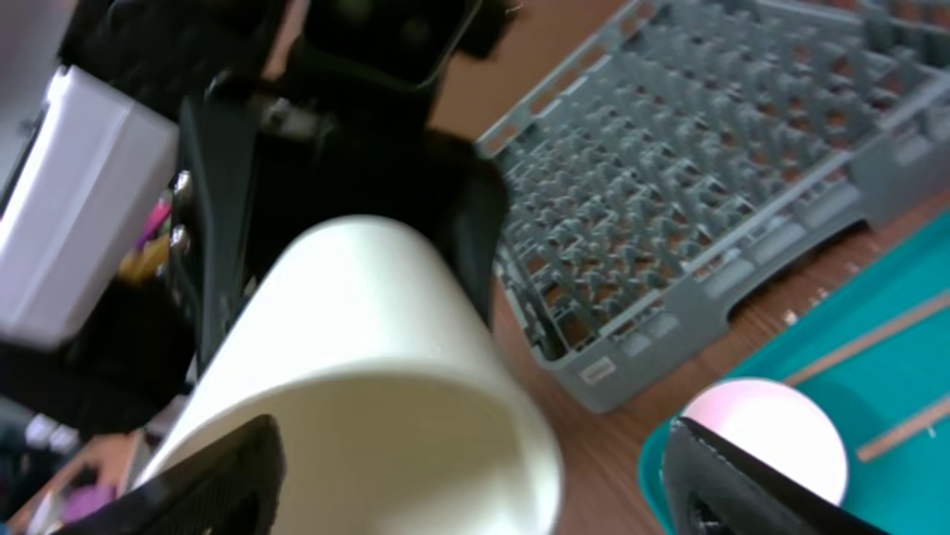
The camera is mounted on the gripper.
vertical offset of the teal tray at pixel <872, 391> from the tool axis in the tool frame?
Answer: Down by 17.7 centimetres
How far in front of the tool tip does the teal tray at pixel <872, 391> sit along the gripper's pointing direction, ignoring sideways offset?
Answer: 23.3 centimetres
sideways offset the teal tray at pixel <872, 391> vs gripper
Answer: Right by 31.7 centimetres
